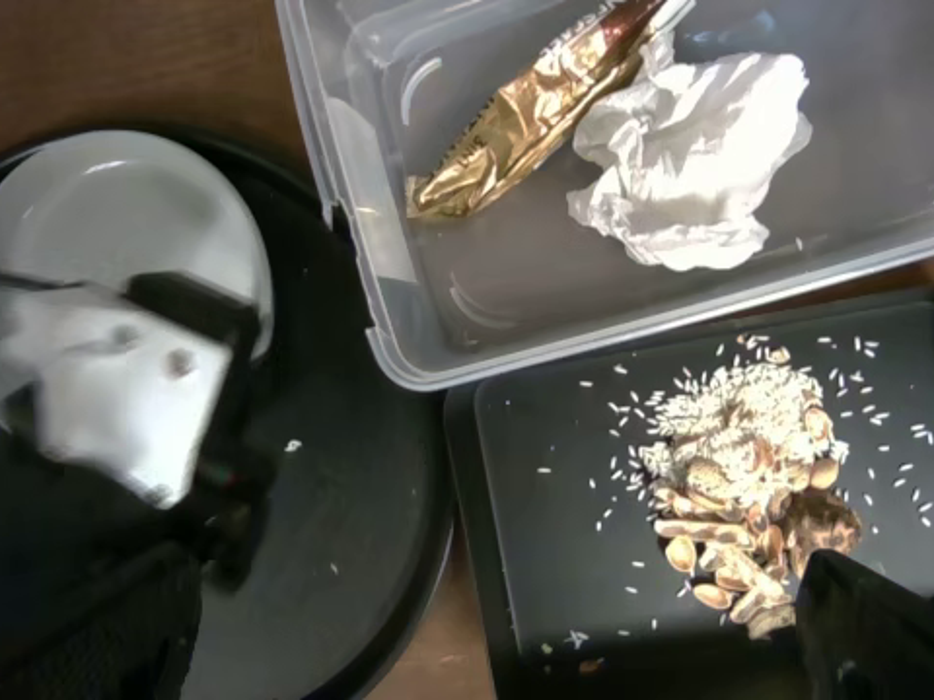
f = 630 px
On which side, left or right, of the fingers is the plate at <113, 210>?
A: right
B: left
B
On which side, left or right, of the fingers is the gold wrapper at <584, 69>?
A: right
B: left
A
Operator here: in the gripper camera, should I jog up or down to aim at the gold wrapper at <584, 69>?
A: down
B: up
B
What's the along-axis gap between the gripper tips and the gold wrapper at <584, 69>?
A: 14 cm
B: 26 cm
B
